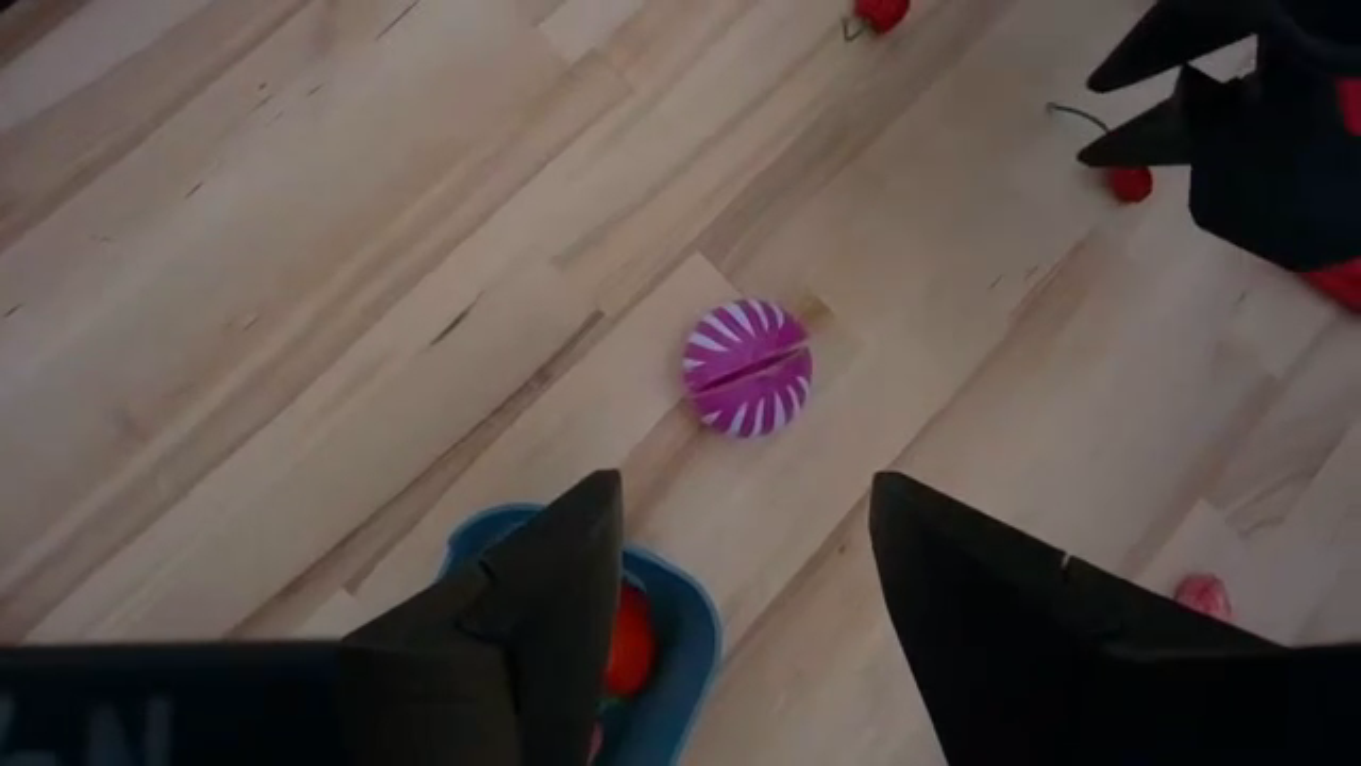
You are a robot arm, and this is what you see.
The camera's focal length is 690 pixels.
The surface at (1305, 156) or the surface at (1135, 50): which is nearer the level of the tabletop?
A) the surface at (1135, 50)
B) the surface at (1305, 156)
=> A
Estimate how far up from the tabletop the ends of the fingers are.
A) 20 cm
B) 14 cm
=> A
